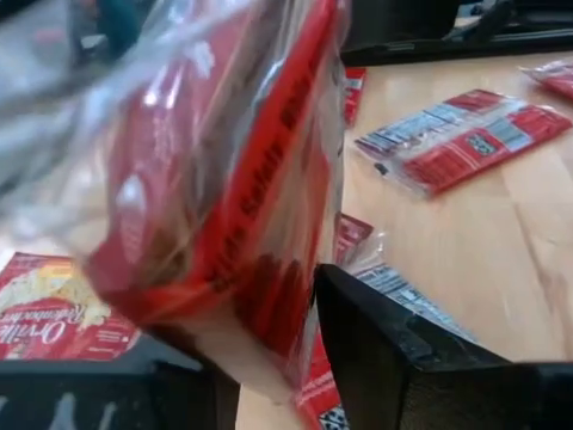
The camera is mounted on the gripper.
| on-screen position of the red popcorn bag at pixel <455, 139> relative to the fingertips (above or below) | above |
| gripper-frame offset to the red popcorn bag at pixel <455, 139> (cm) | 18 to the right, 0 up, 26 forward |
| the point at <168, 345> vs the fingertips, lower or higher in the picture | lower |
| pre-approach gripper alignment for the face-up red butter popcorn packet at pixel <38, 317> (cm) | 16 to the left, 10 down |
